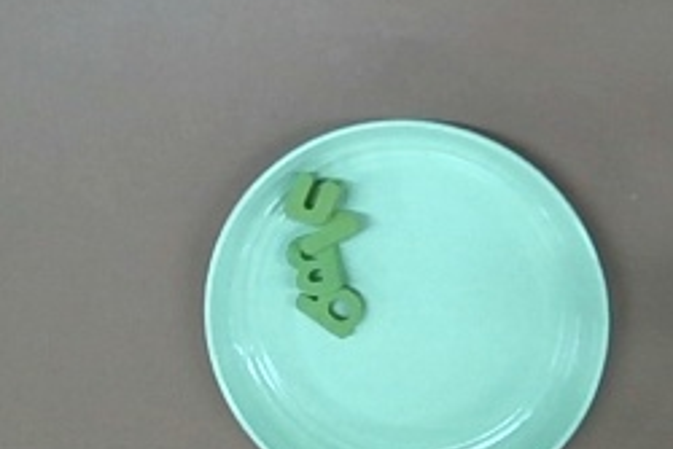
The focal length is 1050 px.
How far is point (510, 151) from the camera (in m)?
0.497
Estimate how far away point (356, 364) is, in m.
0.544
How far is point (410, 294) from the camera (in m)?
0.535
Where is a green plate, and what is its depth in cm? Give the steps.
Position in the image: (464, 383)
Edge pixels: (205, 317), (607, 317)
Apparent size = 607 - 205 = 402 px
Physical size ≈ 20.0 cm
Distance from the camera = focal length × physical size / apparent size = 1050 × 20.0 / 402 = 52.2 cm
